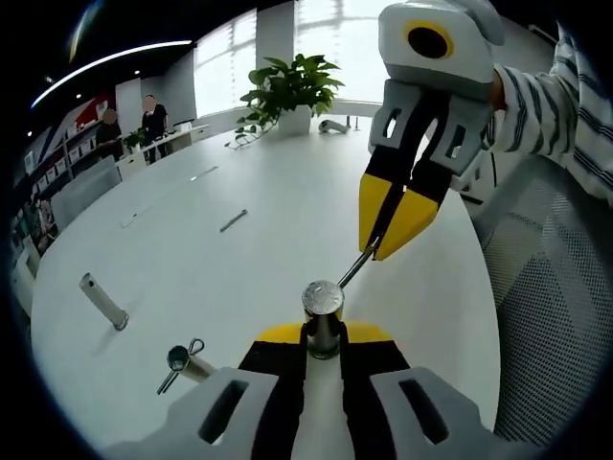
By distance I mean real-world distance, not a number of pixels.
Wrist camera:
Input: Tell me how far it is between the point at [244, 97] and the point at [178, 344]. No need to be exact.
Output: 33 in.
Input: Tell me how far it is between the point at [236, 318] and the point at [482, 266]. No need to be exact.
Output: 10 in.
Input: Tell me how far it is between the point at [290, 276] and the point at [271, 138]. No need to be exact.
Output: 27 in.
